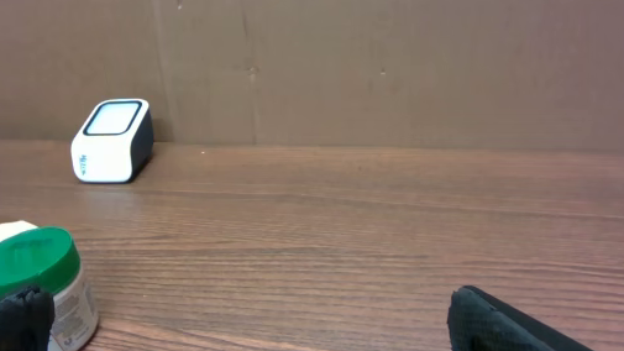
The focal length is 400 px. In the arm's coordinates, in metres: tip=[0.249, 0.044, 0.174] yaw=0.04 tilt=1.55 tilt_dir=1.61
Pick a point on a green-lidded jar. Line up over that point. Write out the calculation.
Green-lidded jar: at (35, 258)
Where the gripper would land: below the picture
Error right in the picture: about -0.169 m
Error up in the picture: about 0.155 m
Picture right, in the arm's axes = (cos(yaw), sin(yaw)) = (cos(0.04), sin(0.04)) = (0.999, 0.040)
Picture up, in the arm's axes = (-sin(yaw), cos(yaw)) = (-0.040, 0.999)
Move = error right * picture right + error up * picture up = -0.169 * (0.999, 0.040) + 0.155 * (-0.040, 0.999) = (-0.175, 0.148) m
Target = tip + move = (0.249, 0.044) + (-0.175, 0.148) = (0.074, 0.192) m
Distance to move = sqrt((-0.175)^2 + 0.148^2) = 0.229 m
Already lined up (within 0.02 m)? 0.229 >= 0.02, so no
